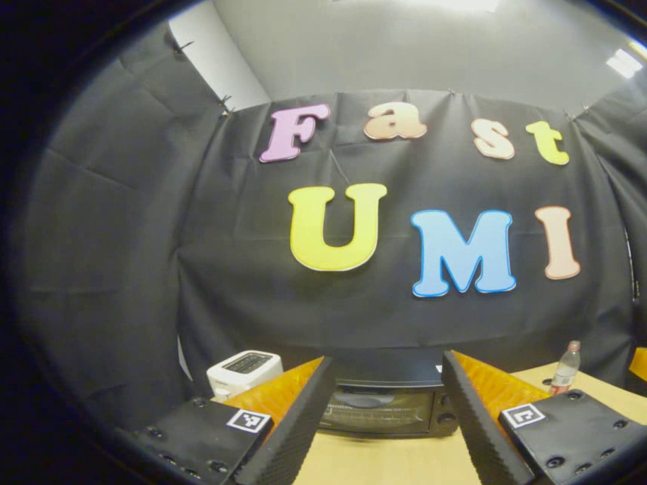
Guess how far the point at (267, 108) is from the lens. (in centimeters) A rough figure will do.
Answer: About 116 centimeters.
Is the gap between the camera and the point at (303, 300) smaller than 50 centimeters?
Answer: No.
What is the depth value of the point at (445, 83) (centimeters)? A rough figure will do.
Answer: Roughly 160 centimeters from the viewpoint.
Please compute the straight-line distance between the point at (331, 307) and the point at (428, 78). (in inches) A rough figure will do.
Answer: Around 92 inches, point to point.
